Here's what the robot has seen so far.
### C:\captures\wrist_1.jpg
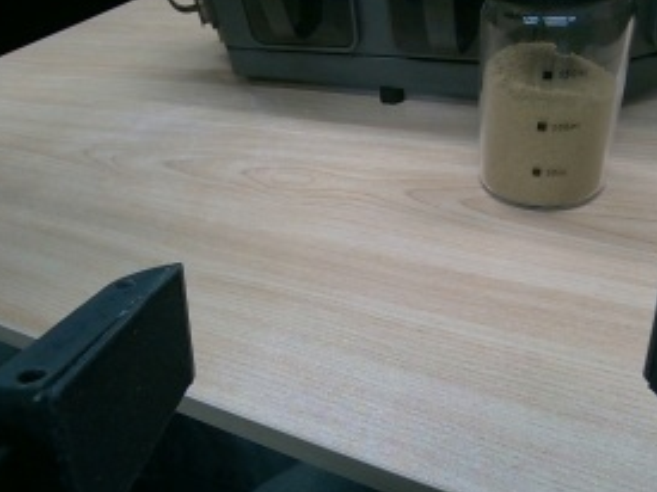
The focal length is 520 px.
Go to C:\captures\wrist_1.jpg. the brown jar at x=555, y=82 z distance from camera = 186mm
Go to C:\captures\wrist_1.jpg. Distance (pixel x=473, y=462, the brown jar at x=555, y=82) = 137mm
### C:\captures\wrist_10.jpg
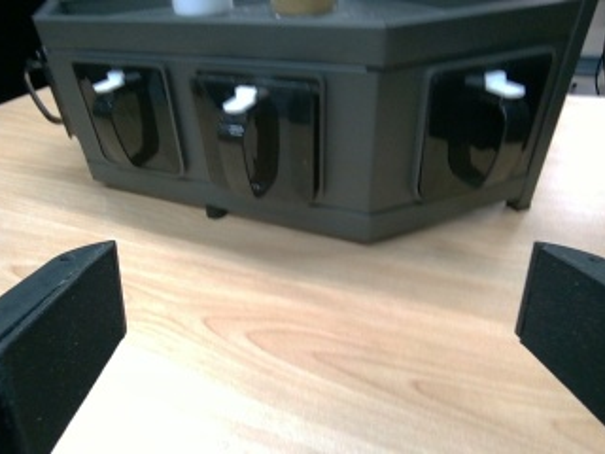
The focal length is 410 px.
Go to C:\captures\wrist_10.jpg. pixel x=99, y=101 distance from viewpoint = 260mm
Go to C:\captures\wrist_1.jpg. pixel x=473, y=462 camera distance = 139mm
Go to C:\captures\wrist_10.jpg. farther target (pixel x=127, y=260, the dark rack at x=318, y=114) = Pixel x=127, y=260
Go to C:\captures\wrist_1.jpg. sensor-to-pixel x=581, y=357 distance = 158mm
